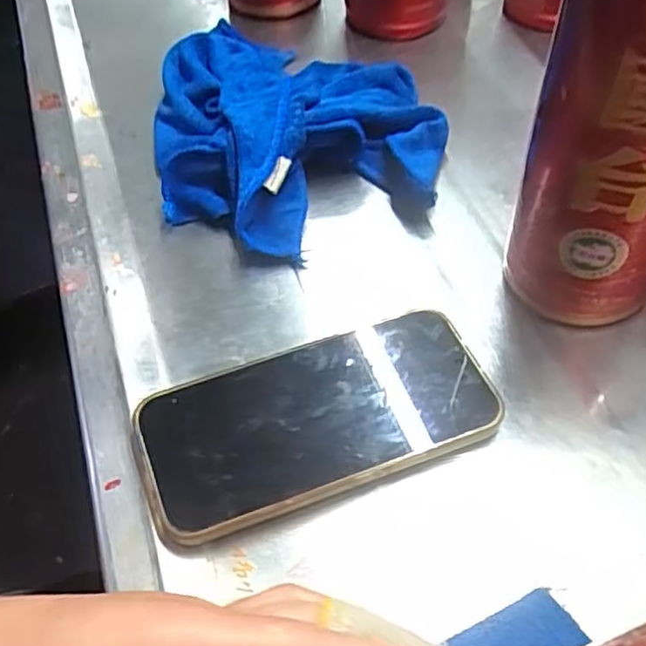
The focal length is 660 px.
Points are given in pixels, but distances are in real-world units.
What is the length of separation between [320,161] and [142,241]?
11.6 cm

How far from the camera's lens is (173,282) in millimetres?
378

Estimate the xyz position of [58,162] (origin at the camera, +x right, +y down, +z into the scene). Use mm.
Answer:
(-168, -99, 438)

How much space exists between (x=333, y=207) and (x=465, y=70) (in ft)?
0.52

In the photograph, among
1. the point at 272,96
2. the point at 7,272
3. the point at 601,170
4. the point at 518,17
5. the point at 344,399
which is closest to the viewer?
the point at 601,170

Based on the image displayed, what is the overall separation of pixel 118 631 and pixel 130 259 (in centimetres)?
26.5

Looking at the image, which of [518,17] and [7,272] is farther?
[7,272]

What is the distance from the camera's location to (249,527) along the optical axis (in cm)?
27.4

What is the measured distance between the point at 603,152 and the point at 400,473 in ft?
0.49

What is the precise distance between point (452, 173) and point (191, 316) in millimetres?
182

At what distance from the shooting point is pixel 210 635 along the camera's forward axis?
15.8 cm

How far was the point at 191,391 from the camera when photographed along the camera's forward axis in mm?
314

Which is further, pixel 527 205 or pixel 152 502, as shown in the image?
pixel 527 205

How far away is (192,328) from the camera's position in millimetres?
354

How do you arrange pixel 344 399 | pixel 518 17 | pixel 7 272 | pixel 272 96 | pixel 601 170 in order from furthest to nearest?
pixel 7 272 → pixel 518 17 → pixel 272 96 → pixel 344 399 → pixel 601 170

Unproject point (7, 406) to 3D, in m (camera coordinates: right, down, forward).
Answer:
(-0.550, 0.149, 1.140)

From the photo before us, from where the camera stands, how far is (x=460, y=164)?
424mm

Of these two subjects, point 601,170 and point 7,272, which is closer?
point 601,170

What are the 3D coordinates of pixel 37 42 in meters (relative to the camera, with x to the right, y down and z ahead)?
(-0.231, -0.221, 0.572)

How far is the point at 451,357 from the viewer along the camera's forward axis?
317 millimetres

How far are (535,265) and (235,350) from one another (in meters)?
0.15

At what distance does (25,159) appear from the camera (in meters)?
1.40

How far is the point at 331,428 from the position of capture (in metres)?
0.30
